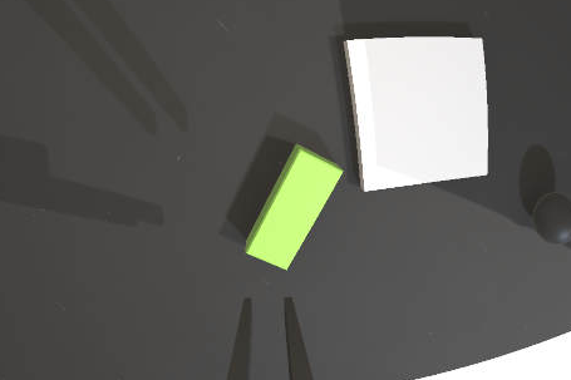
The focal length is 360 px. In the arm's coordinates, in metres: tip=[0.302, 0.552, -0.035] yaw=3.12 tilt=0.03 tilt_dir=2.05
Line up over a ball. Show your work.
Ball: pixel (556, 218)
Where the gripper would land: (265, 254)
Offset right in the picture ~ 0.205 m
Offset up in the picture ~ 0.027 m
Picture right, in the arm's axes = (cos(yaw), sin(yaw)) = (cos(3.12), sin(3.12)) = (-1.000, 0.022)
Picture up, in the arm's axes = (-sin(yaw), cos(yaw)) = (-0.022, -1.000)
Move = offset right * picture right + offset up * picture up = 0.205 * (-1.000, 0.022) + 0.027 * (-0.022, -1.000) = (-0.206, -0.022) m
Target = tip + move = (0.302, 0.552) + (-0.206, -0.022) = (0.096, 0.530) m
Distance to move = sqrt((-0.206)**2 + (-0.022)**2) = 0.207 m
Lined up before the move (within 0.02 m)? 0.207 >= 0.02, so no
